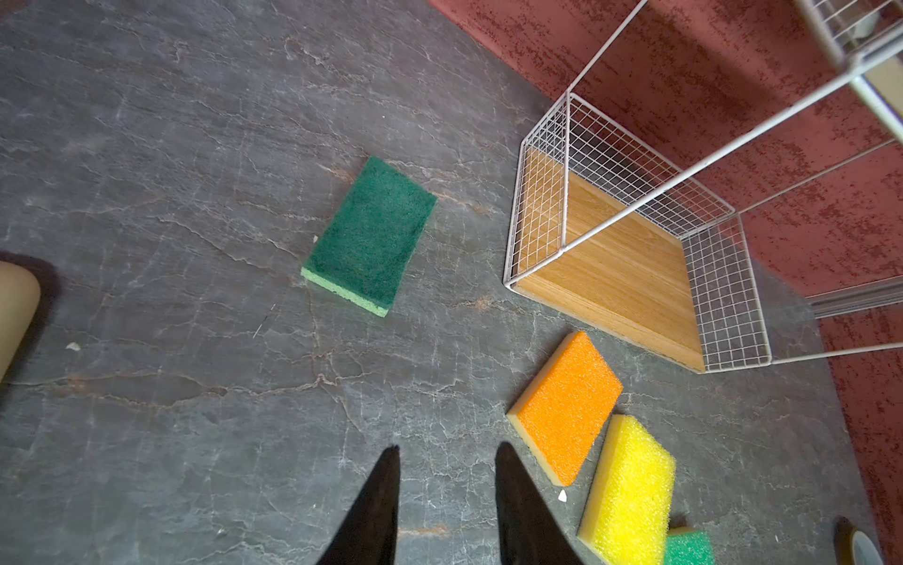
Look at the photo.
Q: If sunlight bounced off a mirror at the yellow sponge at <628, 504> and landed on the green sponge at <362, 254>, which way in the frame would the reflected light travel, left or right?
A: Left.
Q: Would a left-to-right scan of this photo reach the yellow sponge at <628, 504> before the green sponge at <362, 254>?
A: No.
